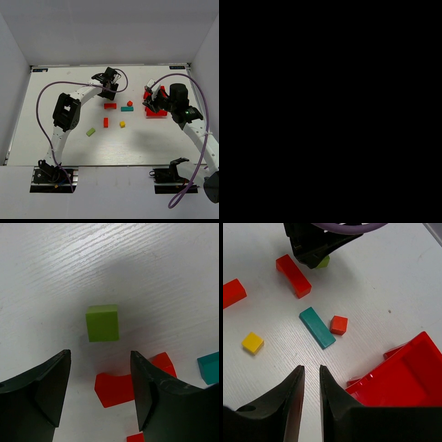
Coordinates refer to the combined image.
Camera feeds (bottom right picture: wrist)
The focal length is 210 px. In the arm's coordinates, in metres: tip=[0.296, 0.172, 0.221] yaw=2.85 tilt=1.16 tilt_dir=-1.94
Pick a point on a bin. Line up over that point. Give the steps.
Bin: at (417, 371)
Going straight down, the gripper lands at: (293, 390)
Error right in the picture: about 0.218 m
Error up in the picture: about 0.036 m
Picture right, in the arm's axes = (cos(yaw), sin(yaw)) = (cos(2.85), sin(2.85)) = (-0.958, 0.287)
Picture up, in the arm's axes = (-sin(yaw), cos(yaw)) = (-0.287, -0.958)
Move = error right * picture right + error up * picture up = 0.218 * (-0.958, 0.287) + 0.036 * (-0.287, -0.958) = (-0.219, 0.028) m
Goal = tip + move = (0.296, 0.172) + (-0.219, 0.028) = (0.077, 0.200) m
Distance to move = sqrt((-0.219)^2 + 0.028^2) = 0.221 m
Already lined up (within 0.02 m)? 0.221 >= 0.02, so no
